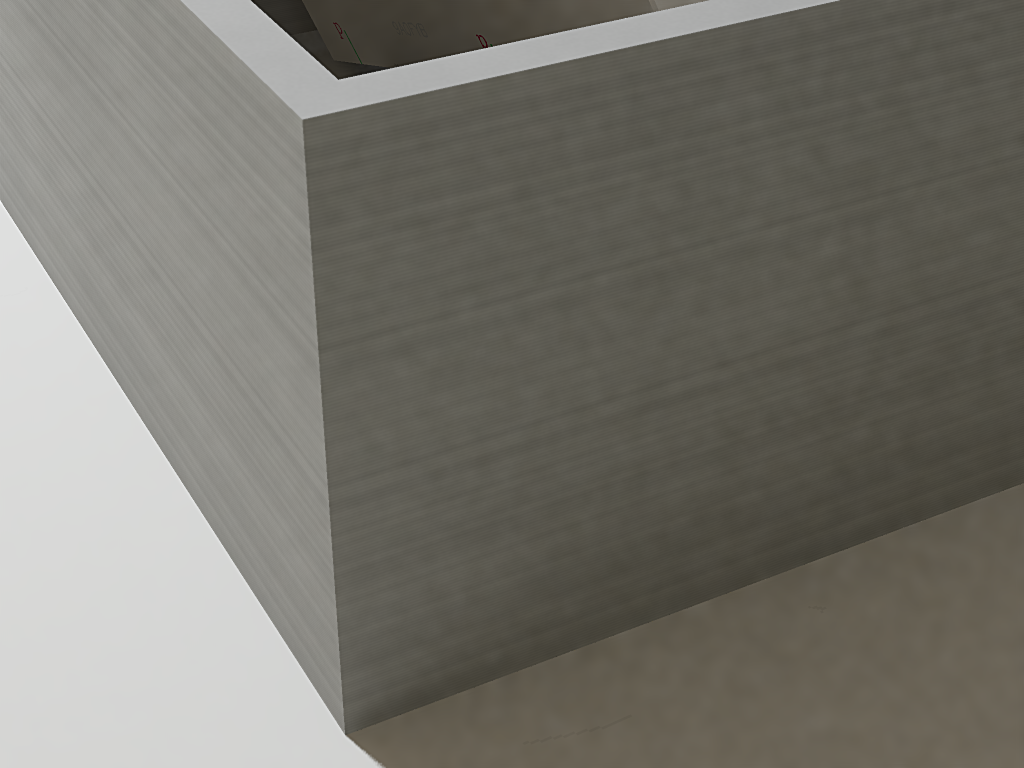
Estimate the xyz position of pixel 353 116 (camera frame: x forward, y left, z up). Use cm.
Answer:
(25.7, 2.3, 3.8)

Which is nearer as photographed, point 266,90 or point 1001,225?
point 266,90

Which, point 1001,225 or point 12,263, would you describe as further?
point 12,263

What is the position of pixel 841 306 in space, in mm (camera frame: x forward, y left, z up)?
(327, -60, 14)

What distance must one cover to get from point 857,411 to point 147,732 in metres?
0.145

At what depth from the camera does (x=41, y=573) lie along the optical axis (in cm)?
35.7

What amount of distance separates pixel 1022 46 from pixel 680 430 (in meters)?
0.090

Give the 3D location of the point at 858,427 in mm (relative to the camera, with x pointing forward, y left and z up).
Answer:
(347, -67, -8)

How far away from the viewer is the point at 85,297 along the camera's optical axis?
1.381ft

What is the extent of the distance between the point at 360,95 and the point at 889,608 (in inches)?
6.12

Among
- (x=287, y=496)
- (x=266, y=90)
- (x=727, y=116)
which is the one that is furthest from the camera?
(x=287, y=496)

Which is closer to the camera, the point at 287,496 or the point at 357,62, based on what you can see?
the point at 287,496

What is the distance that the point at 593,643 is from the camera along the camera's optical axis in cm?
34.1

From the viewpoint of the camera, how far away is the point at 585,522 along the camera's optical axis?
0.323m

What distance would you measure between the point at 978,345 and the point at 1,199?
10.56 inches

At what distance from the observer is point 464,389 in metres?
0.293

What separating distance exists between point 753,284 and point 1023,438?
0.093 metres

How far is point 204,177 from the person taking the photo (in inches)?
12.02

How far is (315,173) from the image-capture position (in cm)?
25.9

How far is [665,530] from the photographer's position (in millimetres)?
335

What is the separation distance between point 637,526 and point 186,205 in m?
0.100

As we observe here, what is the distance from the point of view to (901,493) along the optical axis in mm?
364

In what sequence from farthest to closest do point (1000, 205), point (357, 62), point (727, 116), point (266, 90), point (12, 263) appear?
point (357, 62) → point (12, 263) → point (1000, 205) → point (727, 116) → point (266, 90)
